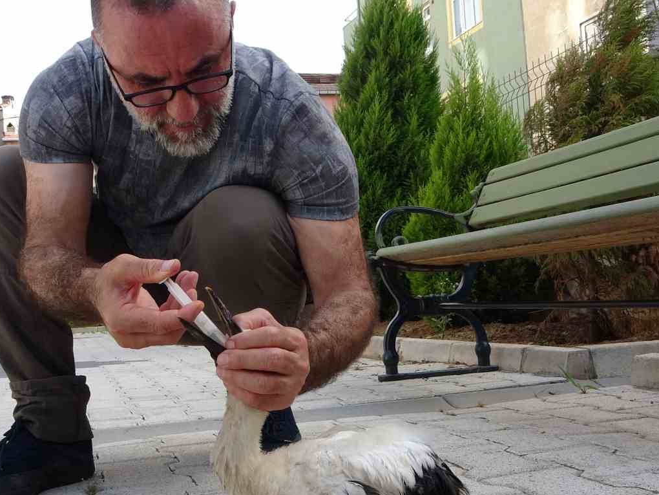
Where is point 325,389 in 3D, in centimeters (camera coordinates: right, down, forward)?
(-2, 87, 460)

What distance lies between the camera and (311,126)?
2.52 metres

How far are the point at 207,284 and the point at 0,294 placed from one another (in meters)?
0.75

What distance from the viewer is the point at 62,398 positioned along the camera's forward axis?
2.49 m

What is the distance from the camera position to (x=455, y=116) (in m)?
7.29

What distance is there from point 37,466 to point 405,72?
683 cm

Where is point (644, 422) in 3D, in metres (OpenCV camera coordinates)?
(1.29, 0.72, 3.18)

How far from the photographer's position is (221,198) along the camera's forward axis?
2.39m

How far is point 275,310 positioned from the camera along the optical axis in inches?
96.0

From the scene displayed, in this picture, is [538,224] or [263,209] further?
[538,224]

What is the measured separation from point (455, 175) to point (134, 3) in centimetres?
517

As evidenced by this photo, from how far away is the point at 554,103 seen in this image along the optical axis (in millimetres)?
5958

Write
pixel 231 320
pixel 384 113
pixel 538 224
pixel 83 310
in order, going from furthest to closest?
pixel 384 113 > pixel 538 224 > pixel 83 310 > pixel 231 320

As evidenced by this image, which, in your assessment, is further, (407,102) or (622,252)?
(407,102)

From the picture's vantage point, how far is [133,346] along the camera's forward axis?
172cm

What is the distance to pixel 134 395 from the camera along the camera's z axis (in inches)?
190

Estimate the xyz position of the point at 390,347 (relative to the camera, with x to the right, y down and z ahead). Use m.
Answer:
(0.39, 0.64, 4.83)

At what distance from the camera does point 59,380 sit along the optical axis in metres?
2.49

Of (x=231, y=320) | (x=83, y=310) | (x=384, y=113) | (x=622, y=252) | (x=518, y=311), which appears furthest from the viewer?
(x=384, y=113)

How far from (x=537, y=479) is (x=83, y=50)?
2086 millimetres

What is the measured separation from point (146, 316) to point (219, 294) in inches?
27.4

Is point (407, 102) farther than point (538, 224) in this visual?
Yes

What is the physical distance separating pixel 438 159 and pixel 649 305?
406cm
